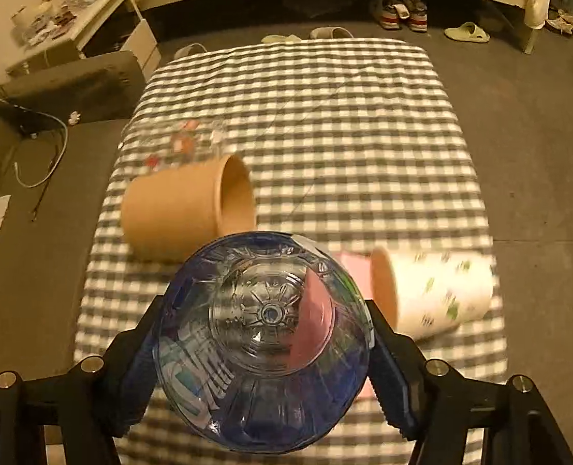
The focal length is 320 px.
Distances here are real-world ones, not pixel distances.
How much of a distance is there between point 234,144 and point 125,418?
0.966 feet

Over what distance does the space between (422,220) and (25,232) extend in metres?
0.79

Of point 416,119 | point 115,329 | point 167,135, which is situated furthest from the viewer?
point 167,135

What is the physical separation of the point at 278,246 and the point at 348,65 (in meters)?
0.34

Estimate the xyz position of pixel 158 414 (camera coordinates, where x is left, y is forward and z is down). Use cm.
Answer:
(10.5, 22.2, 15.6)

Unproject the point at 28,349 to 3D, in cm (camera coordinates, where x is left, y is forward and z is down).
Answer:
(51.6, 45.8, 24.7)

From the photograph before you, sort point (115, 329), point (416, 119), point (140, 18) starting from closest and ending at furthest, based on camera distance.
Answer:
point (115, 329) → point (416, 119) → point (140, 18)

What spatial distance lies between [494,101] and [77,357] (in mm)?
1349

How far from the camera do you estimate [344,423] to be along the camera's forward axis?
20.9 centimetres

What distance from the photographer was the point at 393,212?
271mm

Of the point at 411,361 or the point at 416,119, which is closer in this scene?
the point at 411,361

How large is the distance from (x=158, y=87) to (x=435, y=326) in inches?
16.51

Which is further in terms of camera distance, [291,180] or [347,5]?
[347,5]

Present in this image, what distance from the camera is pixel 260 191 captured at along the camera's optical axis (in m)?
0.29

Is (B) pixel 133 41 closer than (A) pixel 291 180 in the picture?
No

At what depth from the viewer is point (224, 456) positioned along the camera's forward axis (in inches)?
8.07

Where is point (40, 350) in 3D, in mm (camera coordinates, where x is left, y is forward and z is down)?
(477, 459, 241)

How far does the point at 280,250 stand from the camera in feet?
0.31

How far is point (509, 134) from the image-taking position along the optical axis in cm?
87.5

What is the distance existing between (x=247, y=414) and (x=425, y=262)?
153 mm

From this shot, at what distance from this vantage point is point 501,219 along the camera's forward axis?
77.0 centimetres

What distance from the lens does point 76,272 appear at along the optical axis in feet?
1.71

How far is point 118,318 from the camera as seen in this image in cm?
25.9
